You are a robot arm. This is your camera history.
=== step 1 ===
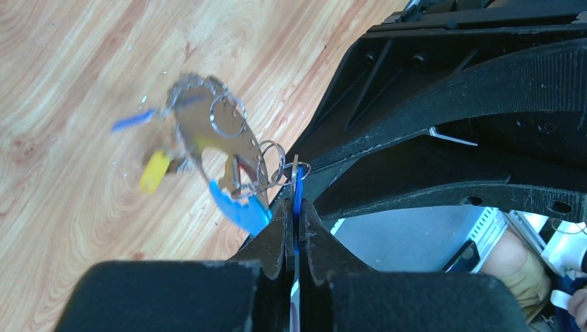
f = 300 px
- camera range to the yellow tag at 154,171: 32.0 cm
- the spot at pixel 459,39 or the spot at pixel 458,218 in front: the spot at pixel 459,39
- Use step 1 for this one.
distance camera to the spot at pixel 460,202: 14.7 cm
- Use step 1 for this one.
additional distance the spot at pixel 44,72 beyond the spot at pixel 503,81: 19.8 cm
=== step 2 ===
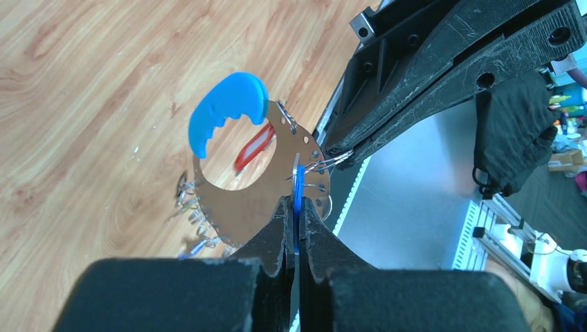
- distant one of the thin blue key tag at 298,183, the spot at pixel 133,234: the spot at pixel 133,234
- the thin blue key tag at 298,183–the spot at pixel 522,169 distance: 84.1 cm
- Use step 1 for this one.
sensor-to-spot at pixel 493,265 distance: 75.7 cm
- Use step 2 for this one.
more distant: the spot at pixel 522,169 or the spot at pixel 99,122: the spot at pixel 522,169
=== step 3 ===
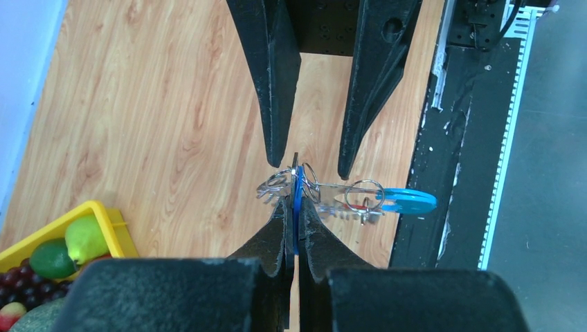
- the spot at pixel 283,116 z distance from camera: 16.8 cm
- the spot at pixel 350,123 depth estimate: 14.8 cm
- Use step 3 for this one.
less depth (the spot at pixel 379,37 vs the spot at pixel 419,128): the spot at pixel 379,37
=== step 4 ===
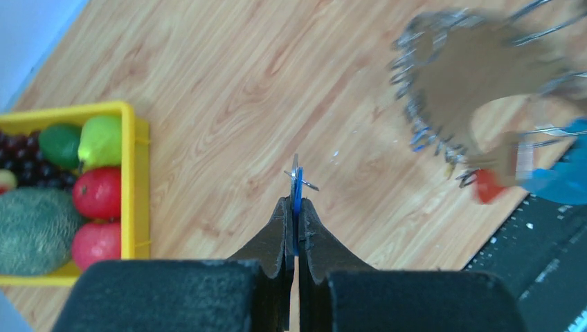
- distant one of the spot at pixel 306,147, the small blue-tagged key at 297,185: the spot at pixel 306,147
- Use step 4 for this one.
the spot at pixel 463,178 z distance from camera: 37.1 cm
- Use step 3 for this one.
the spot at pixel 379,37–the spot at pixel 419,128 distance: 37.1 cm
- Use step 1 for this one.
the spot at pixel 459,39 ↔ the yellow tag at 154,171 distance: 30.5 cm
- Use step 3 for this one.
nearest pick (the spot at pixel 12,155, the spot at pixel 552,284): the spot at pixel 552,284
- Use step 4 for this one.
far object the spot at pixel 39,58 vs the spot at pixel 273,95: the spot at pixel 39,58
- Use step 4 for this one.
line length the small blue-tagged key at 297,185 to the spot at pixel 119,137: 36.9 cm
